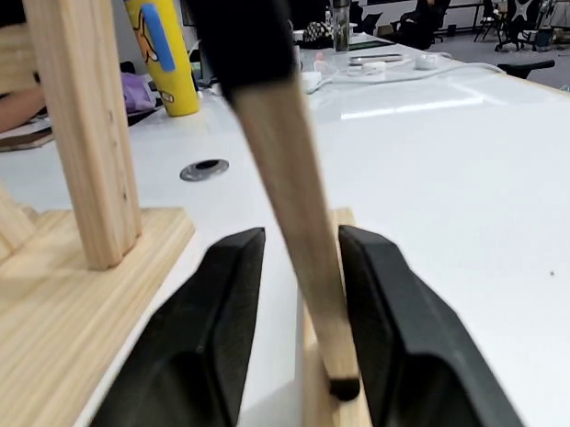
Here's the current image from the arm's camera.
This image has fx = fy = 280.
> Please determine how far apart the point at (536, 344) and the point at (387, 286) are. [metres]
The distance separating the point at (536, 344) and the point at (387, 286) is roughly 0.119 m.
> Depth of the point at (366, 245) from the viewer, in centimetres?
The distance between the lens and the point at (366, 245) is 7.7 cm.
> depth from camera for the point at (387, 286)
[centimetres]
The point at (387, 286) lies at roughly 6.3 cm from the camera.
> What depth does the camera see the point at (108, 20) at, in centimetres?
The distance from the camera to the point at (108, 20) is 13.2 cm.
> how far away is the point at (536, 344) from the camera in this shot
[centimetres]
The z-distance from the camera to the point at (536, 344) is 12.3 cm.
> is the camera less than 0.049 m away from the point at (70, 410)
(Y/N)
N
